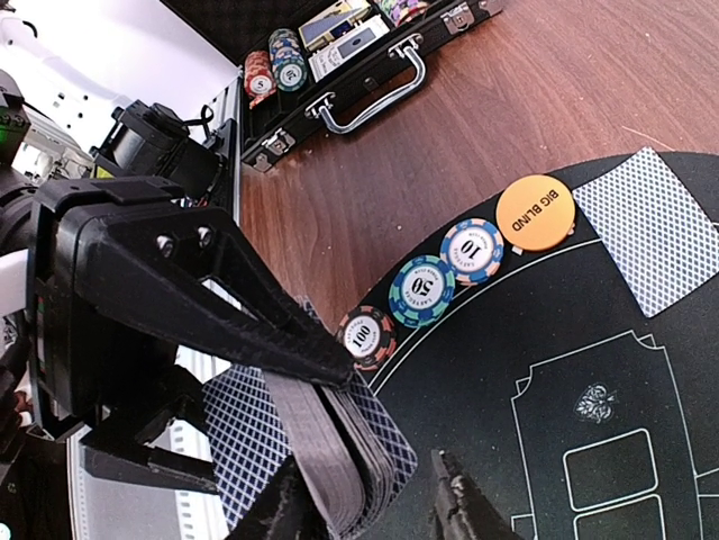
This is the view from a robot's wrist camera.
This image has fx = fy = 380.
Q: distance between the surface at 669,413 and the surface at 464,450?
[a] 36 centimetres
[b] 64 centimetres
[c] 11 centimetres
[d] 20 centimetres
[c] 11 centimetres
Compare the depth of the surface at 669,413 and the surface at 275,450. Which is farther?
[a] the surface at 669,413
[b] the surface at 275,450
[a] the surface at 669,413
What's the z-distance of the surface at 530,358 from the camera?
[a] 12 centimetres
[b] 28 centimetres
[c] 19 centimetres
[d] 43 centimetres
[c] 19 centimetres
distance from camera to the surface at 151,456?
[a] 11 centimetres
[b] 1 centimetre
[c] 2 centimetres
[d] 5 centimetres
[a] 11 centimetres
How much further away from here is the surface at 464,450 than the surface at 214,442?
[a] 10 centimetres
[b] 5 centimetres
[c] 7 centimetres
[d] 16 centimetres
[c] 7 centimetres
